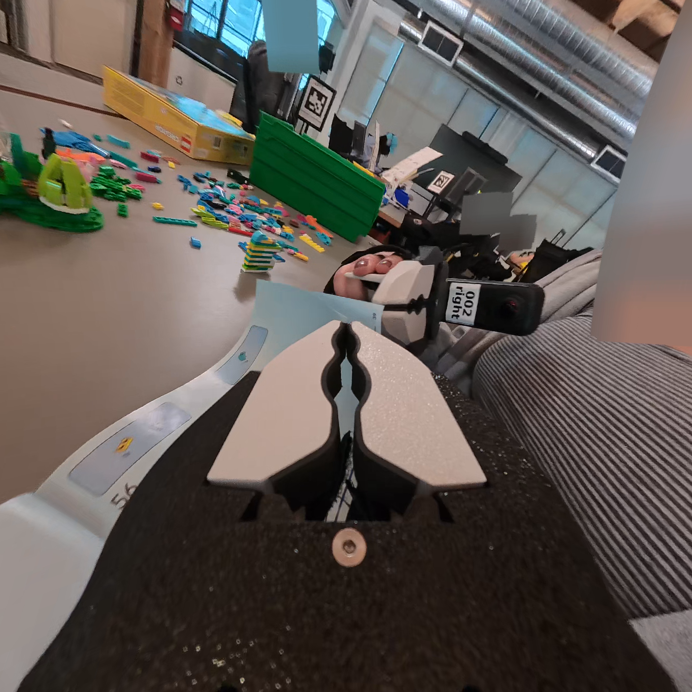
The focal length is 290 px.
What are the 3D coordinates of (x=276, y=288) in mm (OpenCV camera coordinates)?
(-47, -39, 196)

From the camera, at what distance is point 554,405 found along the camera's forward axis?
21.6cm

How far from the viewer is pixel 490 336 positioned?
32.6 centimetres

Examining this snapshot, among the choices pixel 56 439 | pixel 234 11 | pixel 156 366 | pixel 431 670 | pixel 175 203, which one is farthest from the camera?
pixel 234 11

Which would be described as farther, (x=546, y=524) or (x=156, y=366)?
(x=156, y=366)

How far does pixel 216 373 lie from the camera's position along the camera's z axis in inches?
8.11

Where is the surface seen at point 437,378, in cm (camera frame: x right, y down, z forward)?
(2.9, 1.0, 9.3)

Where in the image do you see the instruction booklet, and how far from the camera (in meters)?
(299,310), 0.187 meters

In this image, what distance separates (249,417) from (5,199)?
300mm

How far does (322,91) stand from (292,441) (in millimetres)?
3150

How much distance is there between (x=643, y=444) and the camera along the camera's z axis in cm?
16.8

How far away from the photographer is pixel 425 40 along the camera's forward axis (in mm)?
4958

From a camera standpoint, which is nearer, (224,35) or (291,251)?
(291,251)

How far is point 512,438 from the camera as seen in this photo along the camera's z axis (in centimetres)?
7.5

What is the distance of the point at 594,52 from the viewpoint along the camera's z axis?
3.265 metres

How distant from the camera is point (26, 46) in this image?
9.413 ft

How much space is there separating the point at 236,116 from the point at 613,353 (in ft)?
17.942

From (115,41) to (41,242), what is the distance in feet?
18.275
